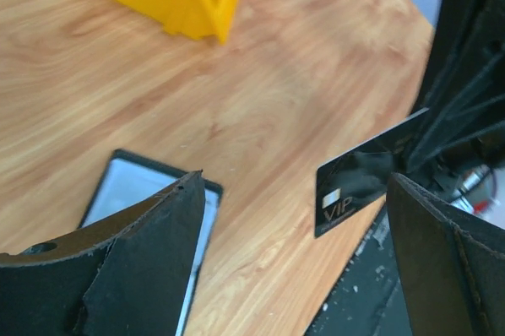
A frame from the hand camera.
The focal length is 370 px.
Relative to the dark credit card, is the gripper positioned on the left or the right in this image? Answer: left
Does moving the gripper forward 10 mm result in the fingertips passing the dark credit card? Answer: no
